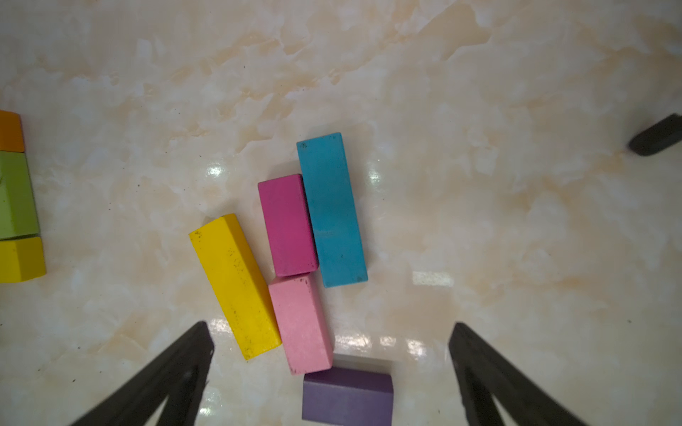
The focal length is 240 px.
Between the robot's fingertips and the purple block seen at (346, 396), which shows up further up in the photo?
the robot's fingertips
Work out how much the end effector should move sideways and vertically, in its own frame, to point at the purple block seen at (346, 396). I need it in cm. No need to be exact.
1 centimetre to the right; 9 centimetres down
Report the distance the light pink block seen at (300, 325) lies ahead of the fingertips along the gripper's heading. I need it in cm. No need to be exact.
5 centimetres
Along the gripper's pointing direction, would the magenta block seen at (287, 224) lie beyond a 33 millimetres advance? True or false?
true
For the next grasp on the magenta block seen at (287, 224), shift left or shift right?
left
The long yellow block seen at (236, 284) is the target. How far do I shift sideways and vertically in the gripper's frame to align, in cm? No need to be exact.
7 centimetres to the left; 3 centimetres down
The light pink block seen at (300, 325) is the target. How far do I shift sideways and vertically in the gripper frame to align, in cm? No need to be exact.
2 centimetres to the left; 5 centimetres down
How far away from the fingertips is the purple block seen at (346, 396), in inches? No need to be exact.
4 inches
